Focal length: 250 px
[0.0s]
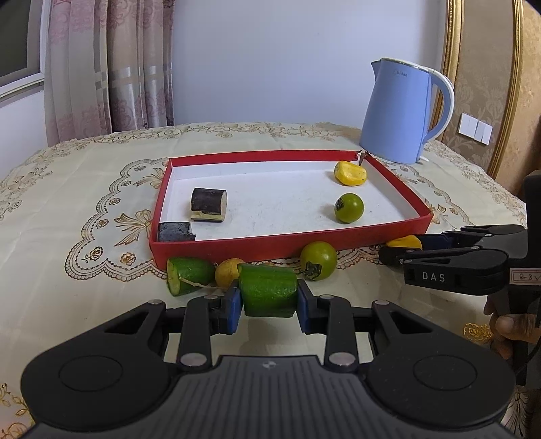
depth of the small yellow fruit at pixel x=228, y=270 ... 0.195 meters.
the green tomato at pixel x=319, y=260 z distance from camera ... 0.207 meters.
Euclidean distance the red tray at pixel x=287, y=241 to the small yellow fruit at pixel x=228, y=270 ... 0.060 meters.
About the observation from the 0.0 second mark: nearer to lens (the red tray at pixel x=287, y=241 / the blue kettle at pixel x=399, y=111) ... The red tray.
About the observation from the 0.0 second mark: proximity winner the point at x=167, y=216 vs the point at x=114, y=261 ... The point at x=114, y=261.
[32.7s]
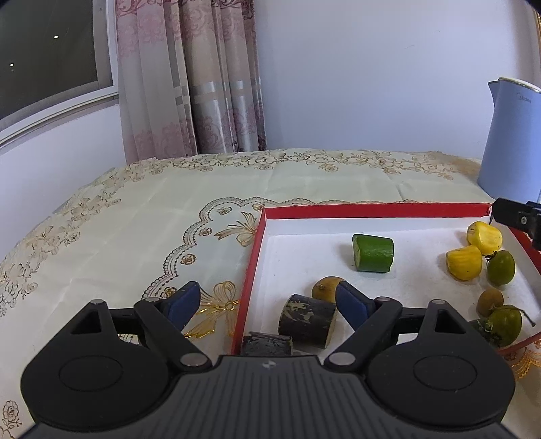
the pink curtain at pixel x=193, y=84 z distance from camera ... 0.750 meters.
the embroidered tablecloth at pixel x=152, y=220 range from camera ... 0.346 meters.
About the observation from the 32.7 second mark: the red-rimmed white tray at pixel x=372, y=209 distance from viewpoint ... 0.266 meters.
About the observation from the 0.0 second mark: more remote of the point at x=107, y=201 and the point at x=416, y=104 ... The point at x=416, y=104.
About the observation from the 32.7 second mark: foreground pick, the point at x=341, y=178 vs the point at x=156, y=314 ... The point at x=156, y=314.
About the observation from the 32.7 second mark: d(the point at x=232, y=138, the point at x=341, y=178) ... 0.664 meters.
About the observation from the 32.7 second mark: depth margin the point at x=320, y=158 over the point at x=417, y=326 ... 0.407 meters.
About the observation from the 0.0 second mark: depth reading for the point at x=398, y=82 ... 0.417 meters.
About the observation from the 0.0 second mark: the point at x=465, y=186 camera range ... 0.444 meters.
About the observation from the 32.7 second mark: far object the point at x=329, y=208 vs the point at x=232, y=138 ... The point at x=232, y=138.
